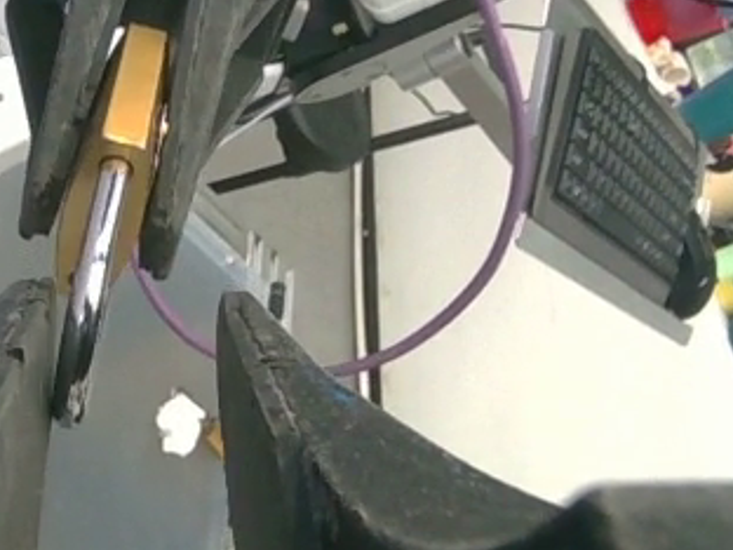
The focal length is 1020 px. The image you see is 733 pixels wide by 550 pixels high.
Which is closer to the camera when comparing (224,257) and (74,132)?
(74,132)

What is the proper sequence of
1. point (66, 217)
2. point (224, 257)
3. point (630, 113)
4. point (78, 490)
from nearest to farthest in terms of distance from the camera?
point (66, 217), point (78, 490), point (630, 113), point (224, 257)

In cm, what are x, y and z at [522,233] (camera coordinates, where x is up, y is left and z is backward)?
(3.0, -10.2, -73.5)

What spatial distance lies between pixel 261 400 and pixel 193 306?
0.879 metres

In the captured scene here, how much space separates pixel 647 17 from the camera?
353.2 cm

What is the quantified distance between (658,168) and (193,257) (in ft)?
1.391

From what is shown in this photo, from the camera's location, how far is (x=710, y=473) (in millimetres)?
2469

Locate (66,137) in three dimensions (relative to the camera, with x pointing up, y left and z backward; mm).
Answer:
(22, 47, -156)

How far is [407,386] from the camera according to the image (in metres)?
2.948

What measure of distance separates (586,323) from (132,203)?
2.706m

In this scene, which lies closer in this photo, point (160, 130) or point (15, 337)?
point (15, 337)

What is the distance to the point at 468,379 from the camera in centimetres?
287.1

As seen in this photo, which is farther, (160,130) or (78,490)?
(78,490)

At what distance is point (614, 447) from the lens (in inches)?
102.05

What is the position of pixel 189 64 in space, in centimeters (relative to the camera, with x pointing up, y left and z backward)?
(3.5, 2.9, -16.4)

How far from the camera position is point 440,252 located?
312.6 cm

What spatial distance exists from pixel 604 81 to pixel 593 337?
2.033 meters

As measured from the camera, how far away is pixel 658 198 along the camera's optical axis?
936 millimetres

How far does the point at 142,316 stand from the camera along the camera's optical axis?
0.880m

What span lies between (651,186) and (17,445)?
0.859 m

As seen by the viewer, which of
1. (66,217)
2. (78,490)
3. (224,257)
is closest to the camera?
(66,217)

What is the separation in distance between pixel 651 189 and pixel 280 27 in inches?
29.03

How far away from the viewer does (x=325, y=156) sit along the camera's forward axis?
178.7 cm
